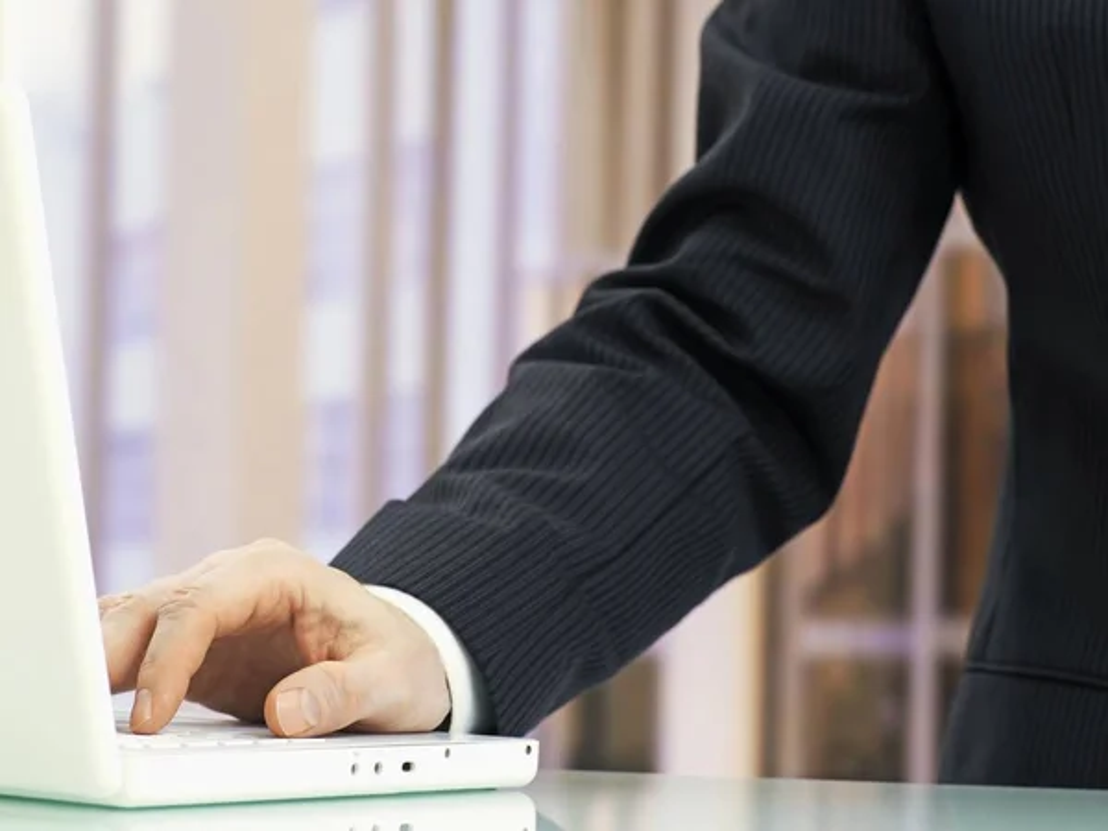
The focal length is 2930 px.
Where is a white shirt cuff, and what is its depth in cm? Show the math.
Pixel: (451, 658)
Edges: (396, 590), (486, 728)
Size in the image = √((486 - 396)² + (728 - 590)²) = 165 px
True size ≈ 8.3 cm
Depth = focal length × true size / size in the image = 2930 × 8.3 / 165 = 147.4 cm
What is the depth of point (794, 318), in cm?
174.8
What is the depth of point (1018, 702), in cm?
179.8
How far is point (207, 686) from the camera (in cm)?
146.5
